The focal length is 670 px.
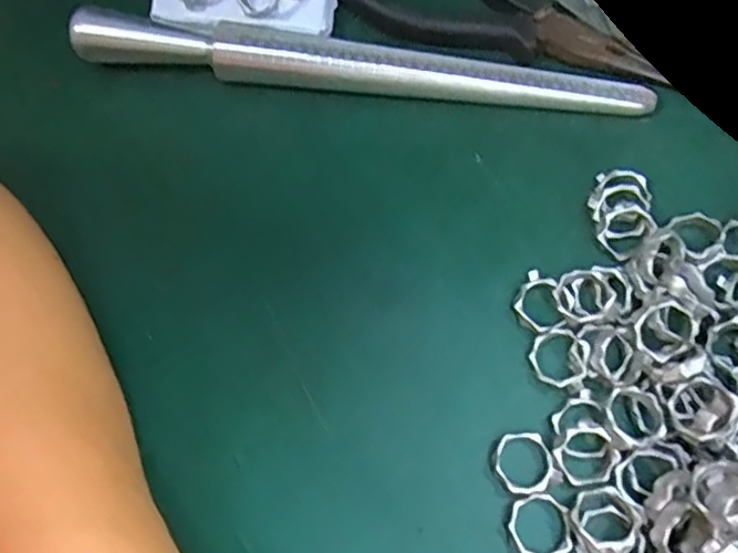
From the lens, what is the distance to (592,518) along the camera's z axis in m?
0.226

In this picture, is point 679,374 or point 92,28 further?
point 92,28

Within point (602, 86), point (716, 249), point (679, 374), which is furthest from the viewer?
point (602, 86)

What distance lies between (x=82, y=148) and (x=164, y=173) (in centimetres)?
3.4

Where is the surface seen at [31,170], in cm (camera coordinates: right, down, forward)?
(-13.9, -4.4, 27.7)

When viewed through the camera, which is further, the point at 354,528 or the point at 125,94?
the point at 125,94

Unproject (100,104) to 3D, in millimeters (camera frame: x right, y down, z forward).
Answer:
(-116, -74, 290)

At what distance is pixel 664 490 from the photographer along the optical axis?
0.708 ft

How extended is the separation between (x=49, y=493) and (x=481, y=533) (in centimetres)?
13.7

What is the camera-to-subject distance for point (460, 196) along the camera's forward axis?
0.275m

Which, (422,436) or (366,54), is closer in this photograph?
(422,436)

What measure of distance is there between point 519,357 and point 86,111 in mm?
205

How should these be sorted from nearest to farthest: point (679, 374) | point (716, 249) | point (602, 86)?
point (679, 374) → point (716, 249) → point (602, 86)

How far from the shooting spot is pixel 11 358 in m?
0.195

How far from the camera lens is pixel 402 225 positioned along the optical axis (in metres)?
0.277

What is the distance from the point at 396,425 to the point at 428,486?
24mm

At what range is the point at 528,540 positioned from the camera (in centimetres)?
22.2

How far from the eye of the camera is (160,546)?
0.187 m

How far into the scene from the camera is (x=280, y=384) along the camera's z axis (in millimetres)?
253

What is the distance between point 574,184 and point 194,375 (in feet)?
0.548

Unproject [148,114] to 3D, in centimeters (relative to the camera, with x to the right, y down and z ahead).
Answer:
(-9.5, -7.0, 29.1)

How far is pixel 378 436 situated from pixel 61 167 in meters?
0.169

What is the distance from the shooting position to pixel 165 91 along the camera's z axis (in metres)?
0.293
